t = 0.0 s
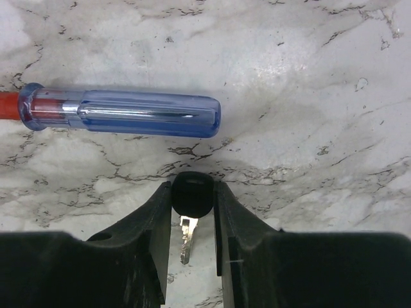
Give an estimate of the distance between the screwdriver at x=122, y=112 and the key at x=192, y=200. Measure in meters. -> About 0.063 metres apart.
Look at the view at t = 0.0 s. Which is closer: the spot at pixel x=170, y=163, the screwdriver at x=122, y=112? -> the screwdriver at x=122, y=112
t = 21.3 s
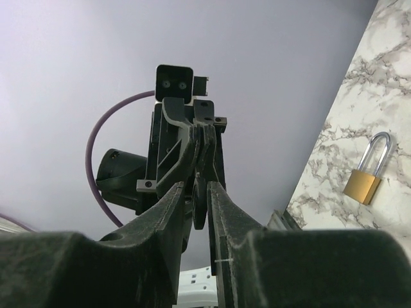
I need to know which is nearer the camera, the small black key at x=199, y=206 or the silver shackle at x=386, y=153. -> The small black key is in front.
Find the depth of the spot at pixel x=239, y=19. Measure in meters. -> 0.607 metres or so.
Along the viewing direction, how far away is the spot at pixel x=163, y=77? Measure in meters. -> Roughly 0.275 metres from the viewpoint.
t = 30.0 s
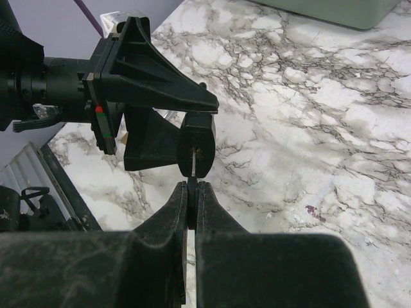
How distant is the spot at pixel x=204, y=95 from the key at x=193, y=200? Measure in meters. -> Best guess: 0.091 metres.
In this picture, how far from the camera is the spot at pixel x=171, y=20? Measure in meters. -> Close to 0.589 metres.
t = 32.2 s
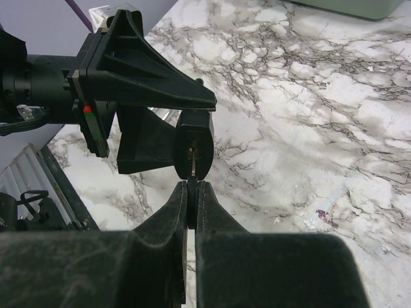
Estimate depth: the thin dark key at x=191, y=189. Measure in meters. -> Its depth is about 0.132 metres.
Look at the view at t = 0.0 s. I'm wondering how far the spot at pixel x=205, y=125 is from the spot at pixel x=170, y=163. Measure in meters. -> ~0.038 metres
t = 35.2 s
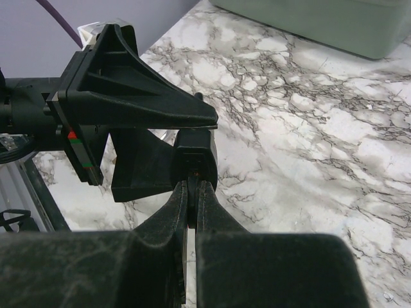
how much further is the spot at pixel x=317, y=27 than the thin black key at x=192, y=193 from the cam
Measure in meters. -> Just about 0.241 metres.
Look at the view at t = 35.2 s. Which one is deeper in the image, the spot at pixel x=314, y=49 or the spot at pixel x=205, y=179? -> The spot at pixel x=314, y=49 sits farther back.
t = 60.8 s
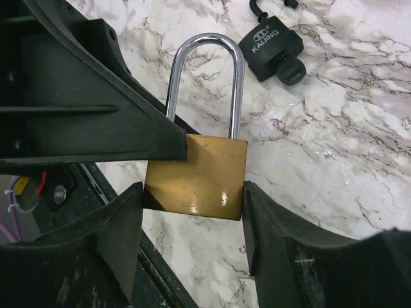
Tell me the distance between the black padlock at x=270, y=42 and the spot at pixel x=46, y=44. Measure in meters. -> It comes to 0.209 metres.
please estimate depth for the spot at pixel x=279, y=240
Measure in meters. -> Looks like 0.071 metres.
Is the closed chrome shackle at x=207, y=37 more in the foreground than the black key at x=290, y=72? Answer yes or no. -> yes
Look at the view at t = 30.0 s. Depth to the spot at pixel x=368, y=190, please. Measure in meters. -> 0.268 metres.
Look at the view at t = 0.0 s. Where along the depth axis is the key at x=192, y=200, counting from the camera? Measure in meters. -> Around 0.148 metres.
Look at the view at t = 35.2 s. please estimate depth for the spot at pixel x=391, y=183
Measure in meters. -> I'd estimate 0.267 metres.
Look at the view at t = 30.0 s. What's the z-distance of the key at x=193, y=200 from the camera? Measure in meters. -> It's 0.129 metres away.
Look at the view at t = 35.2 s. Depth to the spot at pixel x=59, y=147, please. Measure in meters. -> It's about 0.185 metres away.
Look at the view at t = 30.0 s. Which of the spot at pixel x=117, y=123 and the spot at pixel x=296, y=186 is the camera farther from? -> The spot at pixel x=296, y=186 lies farther out.
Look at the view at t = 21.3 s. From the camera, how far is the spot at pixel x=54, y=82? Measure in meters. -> Depth: 0.624 metres.
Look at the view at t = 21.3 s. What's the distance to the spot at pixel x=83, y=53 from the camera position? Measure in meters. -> Roughly 0.612 metres from the viewpoint.
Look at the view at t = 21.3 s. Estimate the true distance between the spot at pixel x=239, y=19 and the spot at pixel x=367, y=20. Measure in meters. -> Around 0.317 metres, point to point.
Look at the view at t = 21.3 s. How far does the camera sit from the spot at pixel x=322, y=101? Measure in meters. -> I'd say 0.649 metres.
